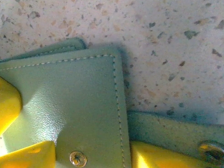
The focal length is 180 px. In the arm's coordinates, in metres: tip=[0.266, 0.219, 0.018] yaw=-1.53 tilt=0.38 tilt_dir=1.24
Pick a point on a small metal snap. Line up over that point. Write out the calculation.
Small metal snap: pixel (77, 158)
Spot straight below the gripper: (90, 149)
Error right in the picture ~ -0.005 m
Error up in the picture ~ -0.004 m
Picture right, in the arm's axes = (cos(yaw), sin(yaw)) = (cos(-1.53), sin(-1.53)) = (0.041, -0.999)
Picture up, in the arm's axes = (-sin(yaw), cos(yaw)) = (0.999, 0.041)
Move = error right * picture right + error up * picture up = -0.005 * (0.041, -0.999) + (-0.004) * (0.999, 0.041) = (-0.004, 0.005) m
Target = tip + move = (0.266, 0.219) + (-0.004, 0.005) = (0.262, 0.224) m
Distance to move = sqrt((-0.004)**2 + 0.005**2) = 0.006 m
Lined up to begin with (within 0.02 m)? 0.006 < 0.02, so yes
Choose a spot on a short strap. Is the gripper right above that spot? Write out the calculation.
Short strap: pixel (211, 152)
Spot straight below the gripper: (90, 149)
Error right in the picture ~ 0.053 m
Error up in the picture ~ 0.012 m
Picture right, in the arm's axes = (cos(yaw), sin(yaw)) = (cos(-1.53), sin(-1.53)) = (0.041, -0.999)
Picture up, in the arm's axes = (-sin(yaw), cos(yaw)) = (0.999, 0.041)
Move = error right * picture right + error up * picture up = 0.053 * (0.041, -0.999) + 0.012 * (0.999, 0.041) = (0.014, -0.052) m
Target = tip + move = (0.266, 0.219) + (0.014, -0.052) = (0.280, 0.167) m
Distance to move = sqrt(0.014**2 + (-0.052)**2) = 0.054 m
Lined up (within 0.02 m)? 0.054 >= 0.02, so no
